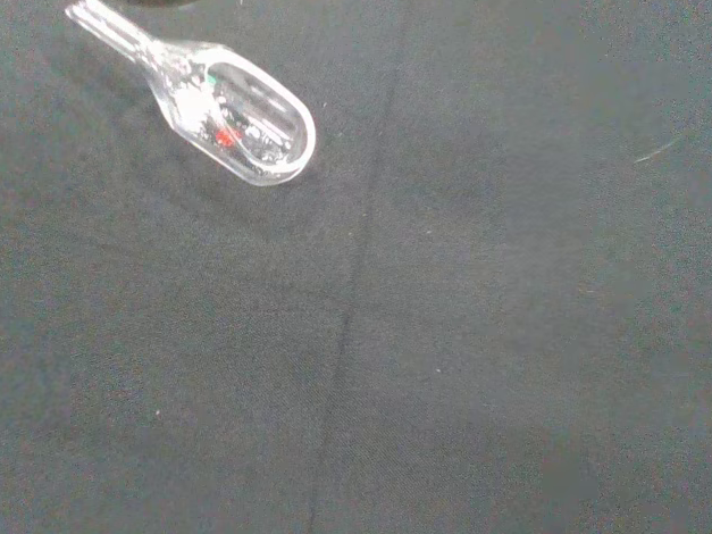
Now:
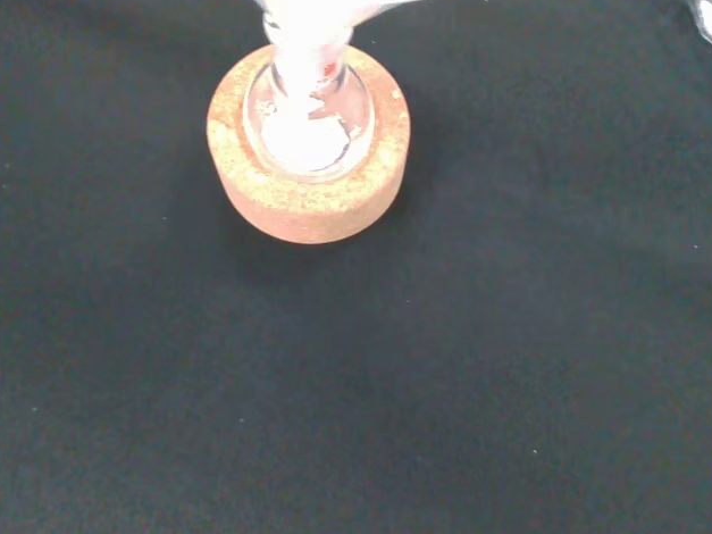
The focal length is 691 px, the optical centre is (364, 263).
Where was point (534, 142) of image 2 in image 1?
out of view
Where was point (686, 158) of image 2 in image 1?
[148, 292]
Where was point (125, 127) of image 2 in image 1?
out of view
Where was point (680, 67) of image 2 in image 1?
[146, 175]
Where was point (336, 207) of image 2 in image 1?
out of view
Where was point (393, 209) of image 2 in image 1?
out of view
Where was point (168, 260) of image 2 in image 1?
out of view
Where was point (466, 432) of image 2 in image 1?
out of view
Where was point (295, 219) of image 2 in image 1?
out of view
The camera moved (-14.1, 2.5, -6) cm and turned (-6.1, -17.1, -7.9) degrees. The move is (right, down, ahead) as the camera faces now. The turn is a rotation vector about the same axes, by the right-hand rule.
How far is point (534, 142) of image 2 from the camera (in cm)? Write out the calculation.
Same point in image 1: out of view, so can't triangulate
Estimated depth ≈ 30.6 cm
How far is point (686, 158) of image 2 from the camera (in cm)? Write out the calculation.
Same point in image 1: (148, 292)
Lens distortion: small
Without the rotation = (148, 292) rotated by (6.1, 17.1, 7.9) degrees = (363, 204)
Shift in x = 363 − 686 = -323 px
Pixels from centre = 363 − 364 = -1 px
Depth = (focal length × move right − pixels from centre × move ahead) / shift = (691 × (-14.1) − (-1) × (-6)) / (-323) = (-9743.1 − 6) / (-323) = -9749.1 / (-323) = 30.2 cm
